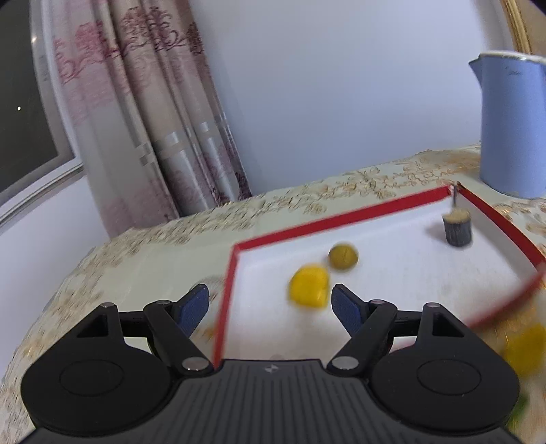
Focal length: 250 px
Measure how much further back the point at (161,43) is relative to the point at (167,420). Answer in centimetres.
66.7 centimeters
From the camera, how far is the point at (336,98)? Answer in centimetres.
92.6 centimeters
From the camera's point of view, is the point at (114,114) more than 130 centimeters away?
No
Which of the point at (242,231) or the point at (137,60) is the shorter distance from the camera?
The point at (242,231)
